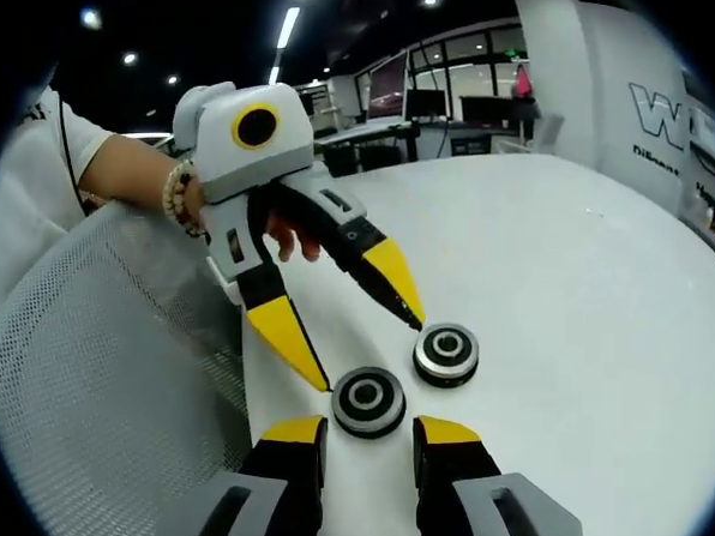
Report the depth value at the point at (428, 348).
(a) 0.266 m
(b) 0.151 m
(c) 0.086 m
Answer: b
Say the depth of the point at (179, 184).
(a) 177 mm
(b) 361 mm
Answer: a
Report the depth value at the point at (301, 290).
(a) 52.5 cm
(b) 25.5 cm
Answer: b
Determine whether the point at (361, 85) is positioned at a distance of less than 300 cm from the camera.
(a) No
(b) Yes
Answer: a
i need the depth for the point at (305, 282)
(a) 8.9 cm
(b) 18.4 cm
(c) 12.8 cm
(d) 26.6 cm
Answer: d
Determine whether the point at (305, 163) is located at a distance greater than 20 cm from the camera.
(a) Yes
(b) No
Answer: b
